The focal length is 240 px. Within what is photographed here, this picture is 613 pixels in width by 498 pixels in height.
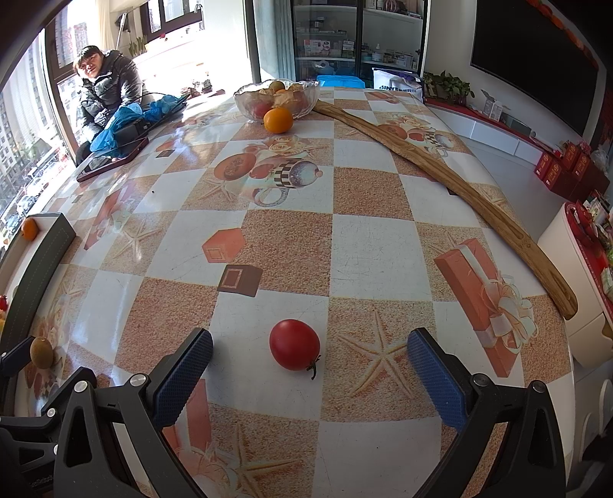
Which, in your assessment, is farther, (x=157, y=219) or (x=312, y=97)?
(x=312, y=97)

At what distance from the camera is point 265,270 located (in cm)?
13.9

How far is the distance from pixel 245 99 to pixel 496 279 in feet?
1.12

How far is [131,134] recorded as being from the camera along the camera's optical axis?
294mm

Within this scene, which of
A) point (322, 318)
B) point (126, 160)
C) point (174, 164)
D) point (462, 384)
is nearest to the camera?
point (462, 384)

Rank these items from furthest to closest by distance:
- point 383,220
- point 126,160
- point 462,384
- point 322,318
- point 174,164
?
point 126,160 > point 174,164 > point 383,220 > point 322,318 > point 462,384

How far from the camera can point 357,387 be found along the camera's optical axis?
0.10 m

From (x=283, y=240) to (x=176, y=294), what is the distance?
7.8cm

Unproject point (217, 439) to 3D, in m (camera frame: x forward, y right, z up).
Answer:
(0.082, -0.043, -0.084)

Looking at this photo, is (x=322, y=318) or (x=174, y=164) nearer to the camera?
(x=322, y=318)

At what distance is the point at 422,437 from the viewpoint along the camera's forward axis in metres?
0.08

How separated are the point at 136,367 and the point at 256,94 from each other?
320mm

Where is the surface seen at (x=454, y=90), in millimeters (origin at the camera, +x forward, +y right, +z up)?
(1217, 1142, 1343)

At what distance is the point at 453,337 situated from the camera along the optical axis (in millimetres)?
109

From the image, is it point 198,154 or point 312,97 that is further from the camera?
point 312,97

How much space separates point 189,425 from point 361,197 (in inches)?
7.42

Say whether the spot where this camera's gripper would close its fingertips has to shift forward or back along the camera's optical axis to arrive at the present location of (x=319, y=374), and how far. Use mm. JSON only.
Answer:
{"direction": "back", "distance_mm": 26}

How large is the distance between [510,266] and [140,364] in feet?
0.85

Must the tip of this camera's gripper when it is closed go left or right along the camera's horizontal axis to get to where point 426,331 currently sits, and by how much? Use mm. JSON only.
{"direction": "right", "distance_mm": 55}

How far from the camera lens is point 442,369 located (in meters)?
0.07

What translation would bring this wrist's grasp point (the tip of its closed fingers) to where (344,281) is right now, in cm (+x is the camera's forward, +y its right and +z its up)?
(0.4, 1.9, 2.5)

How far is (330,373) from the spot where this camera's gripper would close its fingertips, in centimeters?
3.2

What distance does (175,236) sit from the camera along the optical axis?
158 millimetres

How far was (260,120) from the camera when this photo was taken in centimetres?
27.3

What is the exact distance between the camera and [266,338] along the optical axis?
11.5 centimetres

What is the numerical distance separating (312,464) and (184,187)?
23.3cm

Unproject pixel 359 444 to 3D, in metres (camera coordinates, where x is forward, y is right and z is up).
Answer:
(0.082, 0.023, -0.083)
